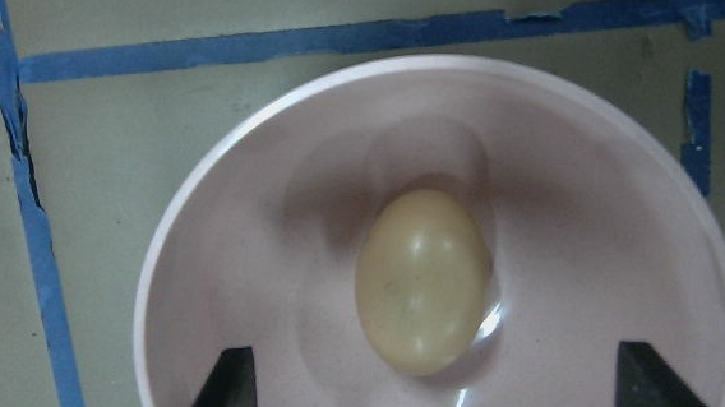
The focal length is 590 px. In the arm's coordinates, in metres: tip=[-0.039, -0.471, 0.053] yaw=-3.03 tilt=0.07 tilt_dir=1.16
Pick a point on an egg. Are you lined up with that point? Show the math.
Egg: pixel (425, 262)
Spot straight below the gripper: (428, 329)
Offset right in the picture ≈ -0.001 m
Offset up in the picture ≈ 0.020 m
Picture right, in the arm's axes = (cos(yaw), sin(yaw)) = (cos(-3.03), sin(-3.03)) = (-0.994, -0.111)
Picture up, in the arm's axes = (-sin(yaw), cos(yaw)) = (0.111, -0.994)
Move = offset right × picture right + offset up × picture up = -0.001 × (-0.994, -0.111) + 0.020 × (0.111, -0.994) = (0.003, -0.020) m
Goal = tip + move = (-0.039, -0.471) + (0.003, -0.020) = (-0.036, -0.491) m
Length of the move = √(0.003² + (-0.020)²) = 0.02022 m
Lined up (within 0.02 m)? 0.02022 ≥ 0.02, so no
